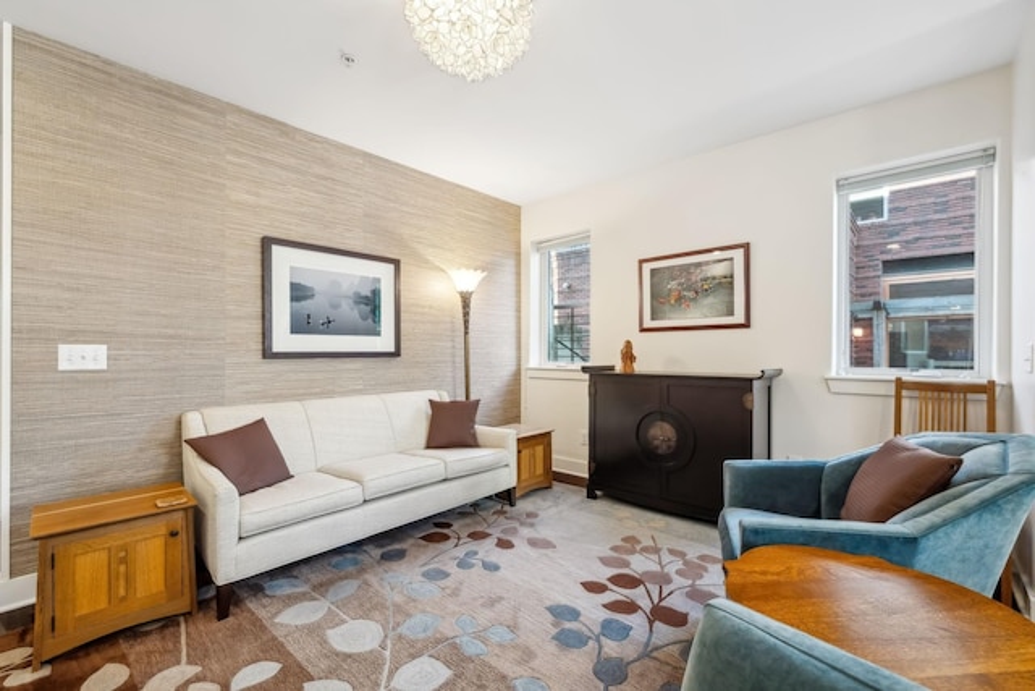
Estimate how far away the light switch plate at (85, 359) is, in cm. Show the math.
Opposite edges: (57, 357), (108, 357)
Physical span: about 24.9 cm
Apparent span = 108 - 57 = 51 px
Focal length: about 470 px
Depth = focal length * physical span / apparent span = 470 * 24.9 / 51 = 229.5 cm
